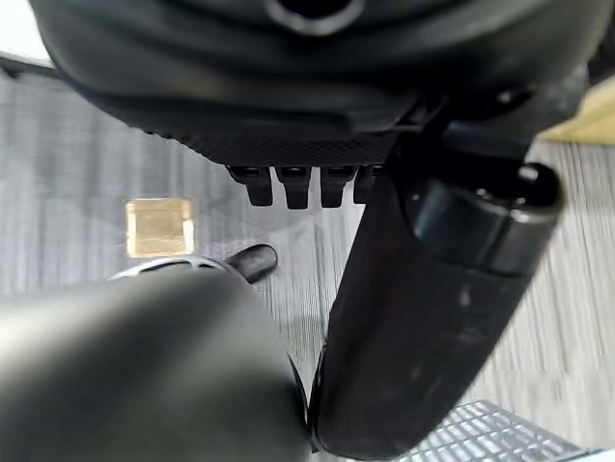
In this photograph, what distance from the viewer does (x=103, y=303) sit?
10.8cm

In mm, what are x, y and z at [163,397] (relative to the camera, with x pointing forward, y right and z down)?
(87, -42, 49)

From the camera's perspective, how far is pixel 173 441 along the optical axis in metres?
0.078

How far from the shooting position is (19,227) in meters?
0.580

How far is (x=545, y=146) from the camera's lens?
2.712 ft

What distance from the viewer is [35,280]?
0.570m

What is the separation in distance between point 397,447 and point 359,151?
75 mm

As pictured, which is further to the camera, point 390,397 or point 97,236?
point 97,236

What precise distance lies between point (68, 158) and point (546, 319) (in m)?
1.168

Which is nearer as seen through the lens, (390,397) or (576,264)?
(390,397)

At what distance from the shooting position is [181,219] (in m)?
0.623

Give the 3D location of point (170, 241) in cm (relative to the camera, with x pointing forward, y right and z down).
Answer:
(61.4, -27.9, 2.1)

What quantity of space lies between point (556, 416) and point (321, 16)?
40.29 inches

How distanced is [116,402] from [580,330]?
1.055 m

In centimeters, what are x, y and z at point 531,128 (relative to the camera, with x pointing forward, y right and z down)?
(5.0, 3.9, -1.8)

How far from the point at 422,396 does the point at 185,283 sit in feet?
0.367

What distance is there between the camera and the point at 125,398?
0.267 feet

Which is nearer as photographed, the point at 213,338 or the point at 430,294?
the point at 430,294

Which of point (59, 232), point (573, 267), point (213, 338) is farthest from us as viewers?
point (573, 267)

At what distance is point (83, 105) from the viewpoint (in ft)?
2.073

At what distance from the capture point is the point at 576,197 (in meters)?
0.820

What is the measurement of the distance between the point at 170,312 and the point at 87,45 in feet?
0.296

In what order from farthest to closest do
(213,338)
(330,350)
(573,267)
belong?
(573,267) > (213,338) > (330,350)
